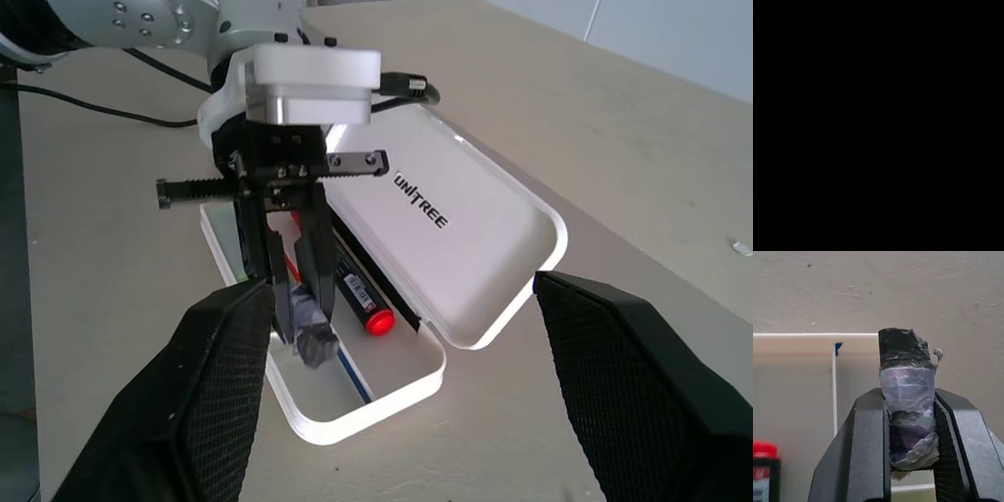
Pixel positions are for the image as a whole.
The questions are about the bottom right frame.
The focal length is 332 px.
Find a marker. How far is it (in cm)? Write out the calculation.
Position in the image: (905, 403)
Opposite edges: (885, 403), (933, 401)
Size in pixels = √((933 − 885)² + (403 − 401)²) = 48 px
True size ≈ 1.3 cm
Distance from the camera = focal length × true size / size in pixels = 332 × 1.3 / 48 = 9.0 cm
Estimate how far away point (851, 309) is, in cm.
18.1
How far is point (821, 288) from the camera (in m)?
0.185
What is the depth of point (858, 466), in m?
0.065
